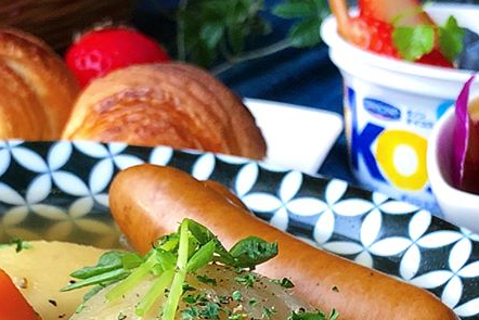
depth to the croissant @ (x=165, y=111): 20.3 in
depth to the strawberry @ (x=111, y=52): 23.0 in
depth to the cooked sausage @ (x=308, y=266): 15.8 in
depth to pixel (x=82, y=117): 20.7 in
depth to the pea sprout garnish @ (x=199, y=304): 14.2 in
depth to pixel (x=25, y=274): 16.4 in
